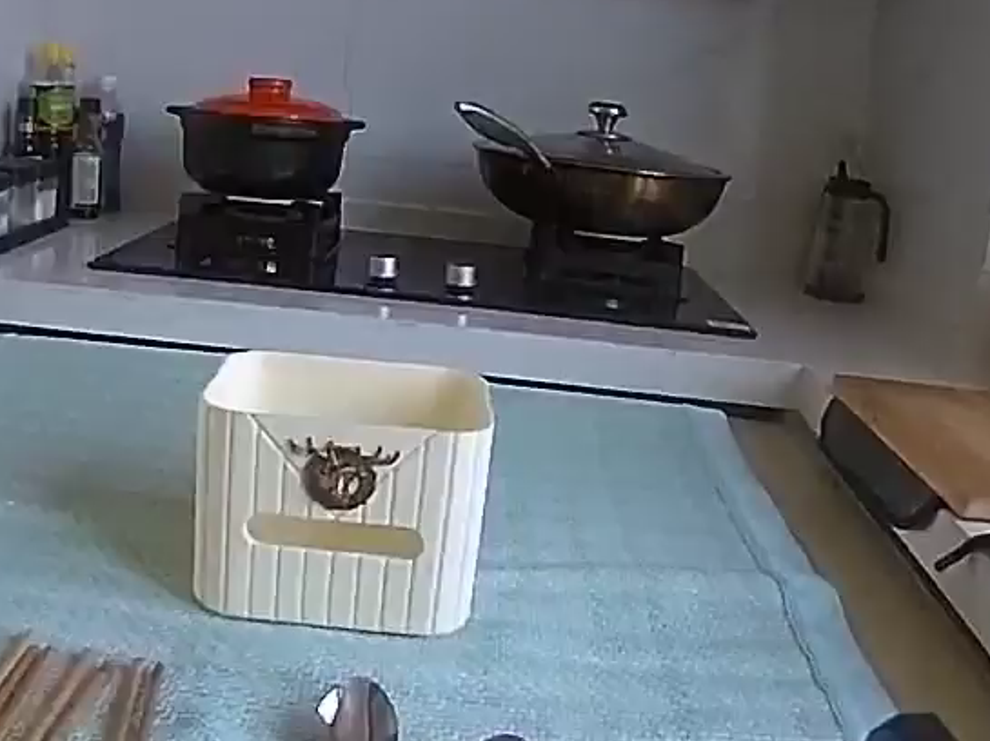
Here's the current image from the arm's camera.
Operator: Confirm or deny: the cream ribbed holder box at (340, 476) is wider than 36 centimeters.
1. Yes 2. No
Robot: 2. No
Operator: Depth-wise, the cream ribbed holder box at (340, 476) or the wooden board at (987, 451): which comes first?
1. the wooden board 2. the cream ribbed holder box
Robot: 2. the cream ribbed holder box
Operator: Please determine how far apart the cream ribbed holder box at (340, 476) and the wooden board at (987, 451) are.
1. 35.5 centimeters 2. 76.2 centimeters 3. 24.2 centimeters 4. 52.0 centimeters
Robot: 4. 52.0 centimeters
